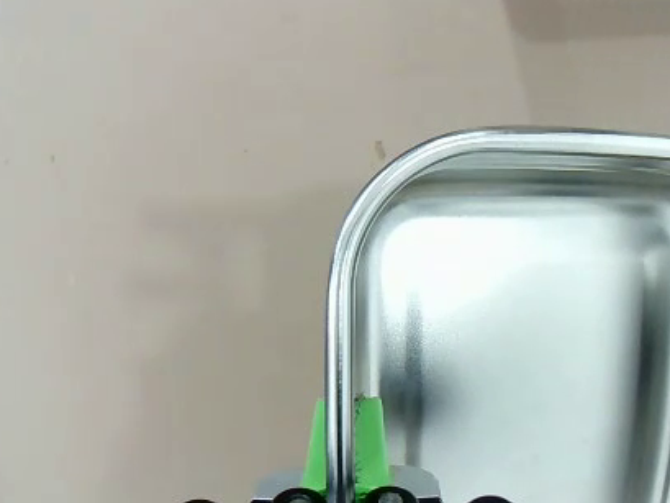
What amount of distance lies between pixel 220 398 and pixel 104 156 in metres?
0.151

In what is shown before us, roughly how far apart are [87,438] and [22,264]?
10.9 centimetres

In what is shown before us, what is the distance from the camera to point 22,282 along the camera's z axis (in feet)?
1.055

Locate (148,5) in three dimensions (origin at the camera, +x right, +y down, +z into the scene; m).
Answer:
(-0.111, -0.144, 0.317)

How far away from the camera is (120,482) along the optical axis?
0.318 m

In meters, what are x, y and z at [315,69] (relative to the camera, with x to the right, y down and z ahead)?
(-0.012, -0.098, 0.312)

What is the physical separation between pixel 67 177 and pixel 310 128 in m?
0.143

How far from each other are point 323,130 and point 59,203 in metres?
0.158

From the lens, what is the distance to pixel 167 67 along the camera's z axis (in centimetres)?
31.7

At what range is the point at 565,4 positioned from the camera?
1.000 ft

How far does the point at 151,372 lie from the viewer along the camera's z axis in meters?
0.317

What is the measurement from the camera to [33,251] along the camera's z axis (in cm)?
32.1

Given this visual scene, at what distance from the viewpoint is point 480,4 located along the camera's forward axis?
307mm

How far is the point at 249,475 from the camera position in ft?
1.032

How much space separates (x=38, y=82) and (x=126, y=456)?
22.7 centimetres

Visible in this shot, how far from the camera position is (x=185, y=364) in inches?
12.44

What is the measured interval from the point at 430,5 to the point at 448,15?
1.1cm

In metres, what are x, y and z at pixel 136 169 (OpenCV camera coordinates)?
(-0.111, -0.046, 0.317)
